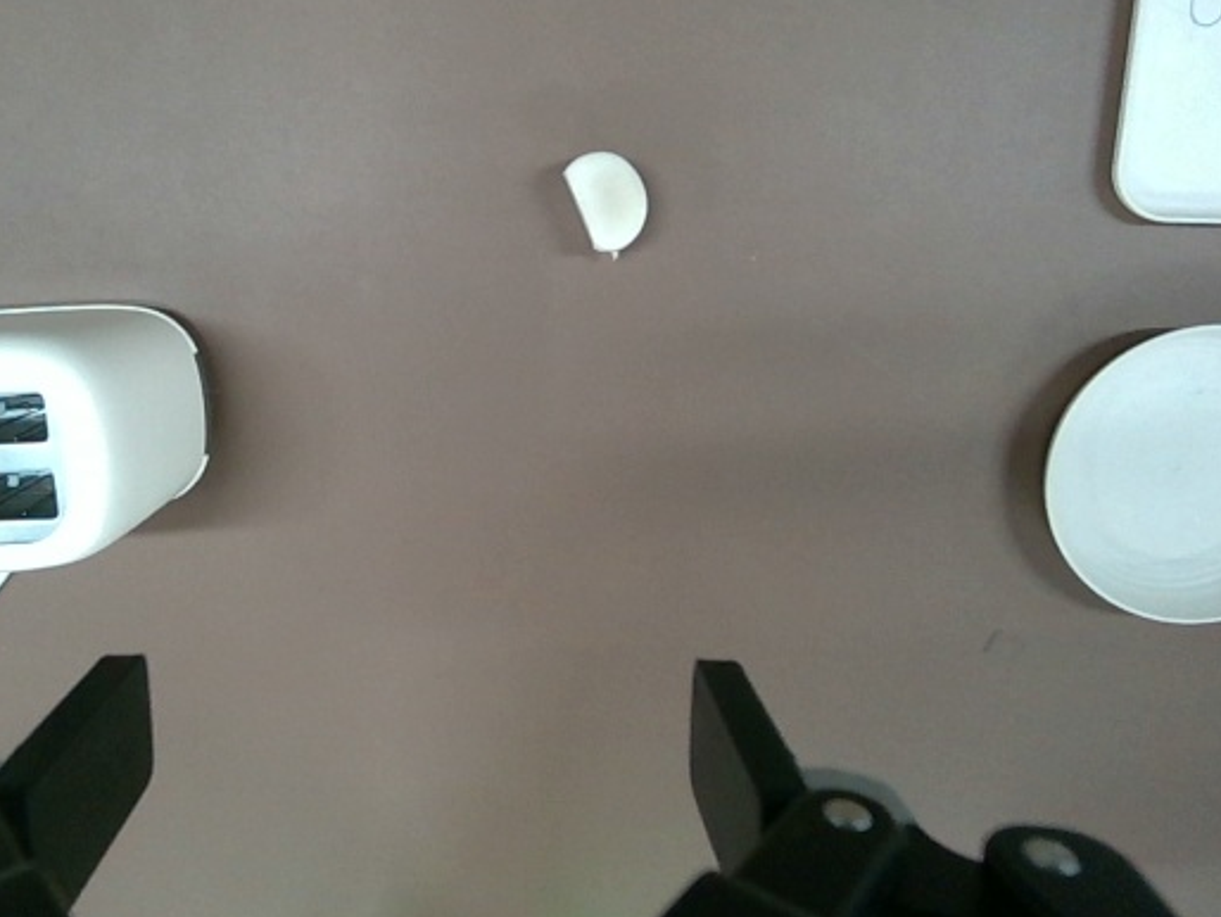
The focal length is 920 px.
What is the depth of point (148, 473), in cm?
52.5
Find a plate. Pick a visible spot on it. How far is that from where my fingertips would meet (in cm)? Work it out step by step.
Where the fingertips would meet: pixel (420, 714), depth ≈ 16.4 cm
Plate: pixel (1139, 464), depth ≈ 60.5 cm
Ahead = object depth − fingertip depth = 60.5 − 16.4 = 44.1 cm
Right of the fingertips ≈ 44.9 cm
Down from the fingertips ≈ 0.3 cm
Straight-line distance = √(ahead² + right² + down²) = √(44.1² + 44.9² + 0.3²) = 62.9 cm
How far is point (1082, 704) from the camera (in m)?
0.639
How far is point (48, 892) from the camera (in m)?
0.086
